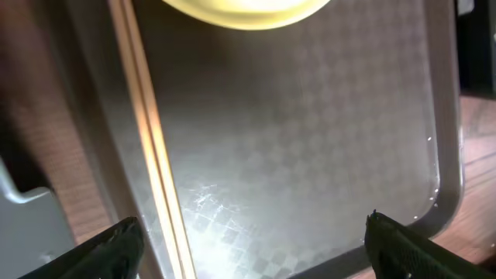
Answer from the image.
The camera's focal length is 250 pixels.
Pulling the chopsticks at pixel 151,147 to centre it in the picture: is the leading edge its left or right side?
Right.

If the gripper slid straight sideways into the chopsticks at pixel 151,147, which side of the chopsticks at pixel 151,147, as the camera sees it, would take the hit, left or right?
Right.

